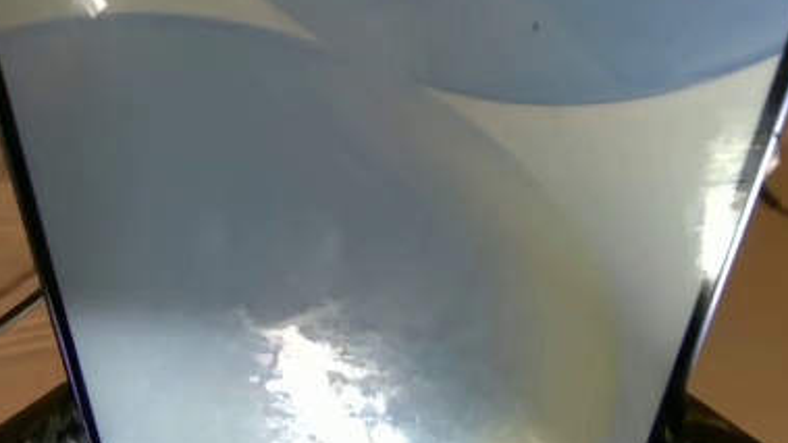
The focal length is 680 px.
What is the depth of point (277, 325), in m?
0.081
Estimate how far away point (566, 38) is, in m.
0.062
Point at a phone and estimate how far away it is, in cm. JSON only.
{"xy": [394, 55], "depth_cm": 6.3}
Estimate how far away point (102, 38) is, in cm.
6.3
